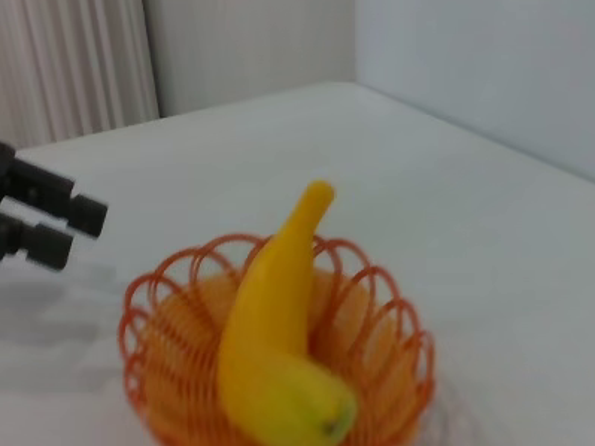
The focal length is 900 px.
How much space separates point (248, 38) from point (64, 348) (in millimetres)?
685

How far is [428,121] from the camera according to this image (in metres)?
0.72

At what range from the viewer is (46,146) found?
28.69 inches

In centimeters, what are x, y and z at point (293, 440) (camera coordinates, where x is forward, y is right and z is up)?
(29.5, -0.1, -7.1)

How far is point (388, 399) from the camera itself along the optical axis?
0.36m

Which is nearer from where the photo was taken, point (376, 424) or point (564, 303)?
point (376, 424)

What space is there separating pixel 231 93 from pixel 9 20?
1.374 feet

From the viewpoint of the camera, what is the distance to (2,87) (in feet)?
4.56

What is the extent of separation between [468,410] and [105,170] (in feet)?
1.25

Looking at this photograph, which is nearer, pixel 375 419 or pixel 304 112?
pixel 375 419

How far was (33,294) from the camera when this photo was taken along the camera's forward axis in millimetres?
500

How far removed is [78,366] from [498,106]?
36.8 cm

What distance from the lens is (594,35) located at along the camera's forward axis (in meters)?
0.56

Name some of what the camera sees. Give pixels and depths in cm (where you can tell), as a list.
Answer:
- banana (273, 340)
- basket (164, 370): 38.5 cm

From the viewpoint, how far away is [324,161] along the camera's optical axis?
2.167 feet

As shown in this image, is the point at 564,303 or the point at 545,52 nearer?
the point at 564,303

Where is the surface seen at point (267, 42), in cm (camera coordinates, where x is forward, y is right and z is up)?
(102.3, -3.4, 20.4)

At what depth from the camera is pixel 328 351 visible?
16.27 inches
